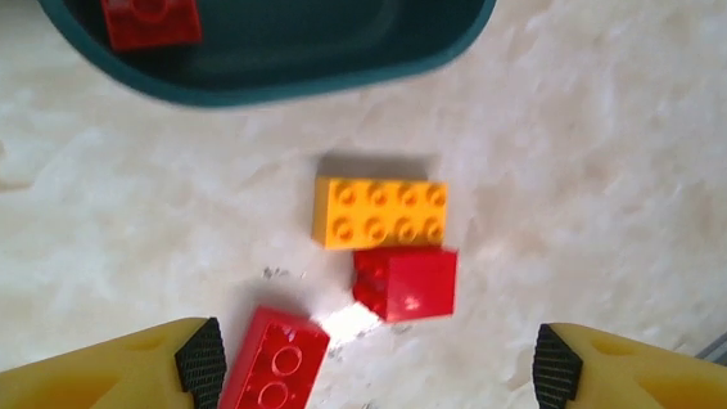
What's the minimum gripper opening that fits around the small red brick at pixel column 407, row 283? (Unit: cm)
~3.4 centimetres.
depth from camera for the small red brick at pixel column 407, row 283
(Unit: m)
~0.233 metres.
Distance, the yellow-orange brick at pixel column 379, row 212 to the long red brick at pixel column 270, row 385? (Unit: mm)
~89 millimetres.
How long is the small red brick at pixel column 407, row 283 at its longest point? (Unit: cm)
~5.0 centimetres.
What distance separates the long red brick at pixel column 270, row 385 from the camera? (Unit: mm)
~216 millimetres.
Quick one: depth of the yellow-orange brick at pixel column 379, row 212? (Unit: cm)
~23.7 centimetres.
